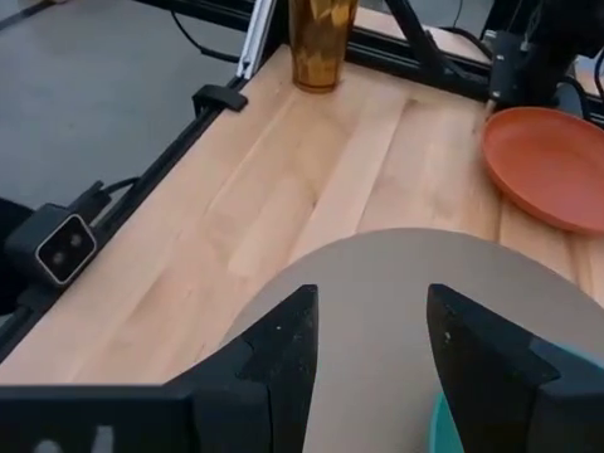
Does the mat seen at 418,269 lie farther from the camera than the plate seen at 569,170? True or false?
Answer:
False.
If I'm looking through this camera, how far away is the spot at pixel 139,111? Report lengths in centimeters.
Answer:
Its depth is about 179.3 centimeters.
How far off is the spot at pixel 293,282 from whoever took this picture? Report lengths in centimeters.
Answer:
34.4 centimeters or so.
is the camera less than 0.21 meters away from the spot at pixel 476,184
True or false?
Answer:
False.
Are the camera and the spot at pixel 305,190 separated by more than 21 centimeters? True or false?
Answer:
True.
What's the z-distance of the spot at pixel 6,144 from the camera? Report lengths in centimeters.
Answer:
The spot at pixel 6,144 sits about 162.1 centimeters away.
